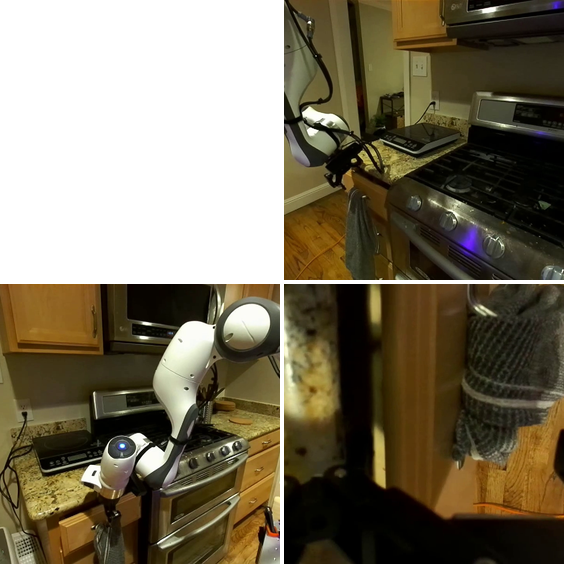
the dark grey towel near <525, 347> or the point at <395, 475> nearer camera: the point at <395, 475>
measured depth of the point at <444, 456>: 19.7cm
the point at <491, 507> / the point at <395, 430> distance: 106.9cm
